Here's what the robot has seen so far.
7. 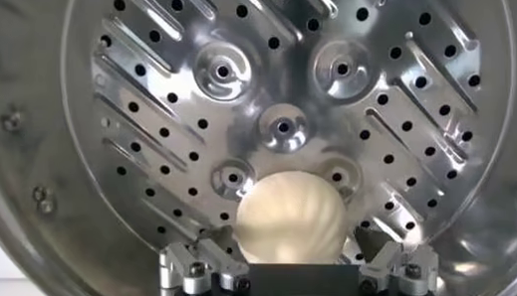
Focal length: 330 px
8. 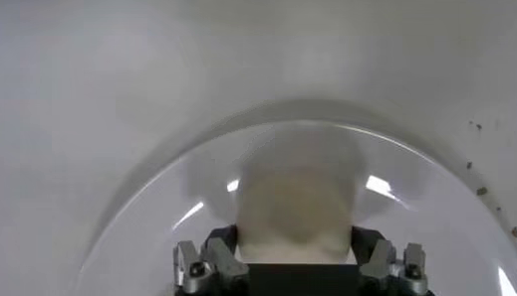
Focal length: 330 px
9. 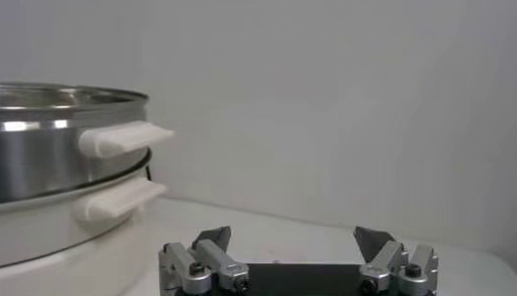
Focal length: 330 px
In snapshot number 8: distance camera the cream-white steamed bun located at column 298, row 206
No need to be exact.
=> Approximately 219 millimeters
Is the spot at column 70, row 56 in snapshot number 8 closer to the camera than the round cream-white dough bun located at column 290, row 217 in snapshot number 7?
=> Nope
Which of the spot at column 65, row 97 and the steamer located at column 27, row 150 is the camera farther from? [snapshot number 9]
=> The spot at column 65, row 97
